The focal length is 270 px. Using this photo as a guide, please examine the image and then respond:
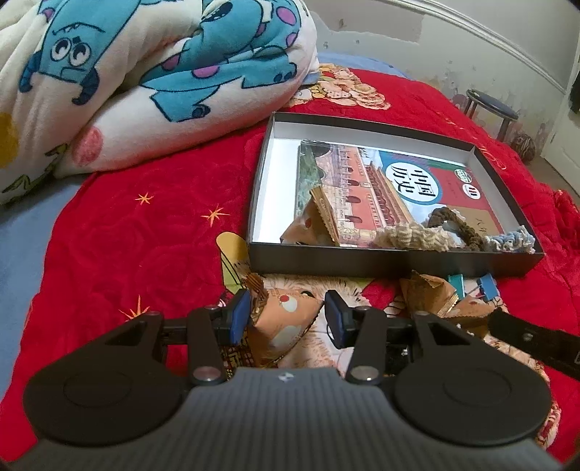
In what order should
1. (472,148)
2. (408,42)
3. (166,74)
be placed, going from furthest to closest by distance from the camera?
(408,42) > (472,148) > (166,74)

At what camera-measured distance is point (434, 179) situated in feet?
1.037

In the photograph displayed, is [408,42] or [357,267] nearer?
[357,267]

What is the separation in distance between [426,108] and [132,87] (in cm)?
57.5

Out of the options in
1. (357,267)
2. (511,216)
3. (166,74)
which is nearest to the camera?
(357,267)

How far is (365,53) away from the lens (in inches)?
39.75

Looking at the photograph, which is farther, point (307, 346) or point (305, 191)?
point (305, 191)

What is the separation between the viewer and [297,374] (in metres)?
0.061

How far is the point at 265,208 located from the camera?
265mm

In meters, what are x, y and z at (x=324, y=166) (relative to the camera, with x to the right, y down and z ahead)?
(0.045, -0.076, 0.314)

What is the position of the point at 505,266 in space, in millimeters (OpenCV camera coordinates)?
(225, 37, 209)

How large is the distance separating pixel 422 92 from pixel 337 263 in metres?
0.637

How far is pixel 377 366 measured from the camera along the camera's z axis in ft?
0.207

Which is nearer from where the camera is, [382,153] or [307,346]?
[307,346]

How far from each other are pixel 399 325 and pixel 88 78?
14.50 inches

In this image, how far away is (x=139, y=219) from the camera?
0.244 m

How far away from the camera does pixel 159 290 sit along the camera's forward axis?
196 mm

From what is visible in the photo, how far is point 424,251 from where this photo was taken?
193mm

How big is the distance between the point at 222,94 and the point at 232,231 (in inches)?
7.29

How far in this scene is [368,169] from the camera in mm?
317

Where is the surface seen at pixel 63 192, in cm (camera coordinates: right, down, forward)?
(-31.4, -5.3, 28.2)

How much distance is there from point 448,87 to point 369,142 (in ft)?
4.462

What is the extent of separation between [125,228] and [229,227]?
10.6 cm
